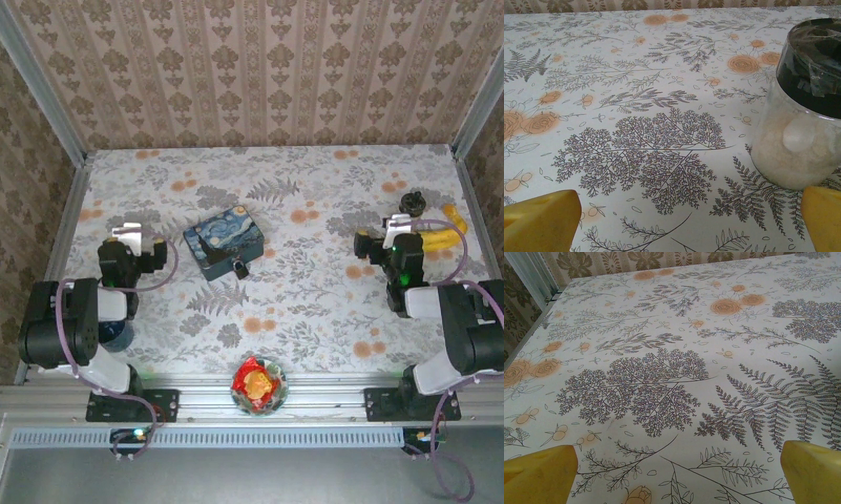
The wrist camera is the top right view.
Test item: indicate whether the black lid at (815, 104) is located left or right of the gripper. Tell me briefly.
The black lid at (815, 104)? right.
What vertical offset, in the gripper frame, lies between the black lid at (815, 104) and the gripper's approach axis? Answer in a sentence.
The black lid at (815, 104) is 29 millimeters up.
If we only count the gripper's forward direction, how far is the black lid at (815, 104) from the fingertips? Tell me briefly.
Looks like 34 millimeters.
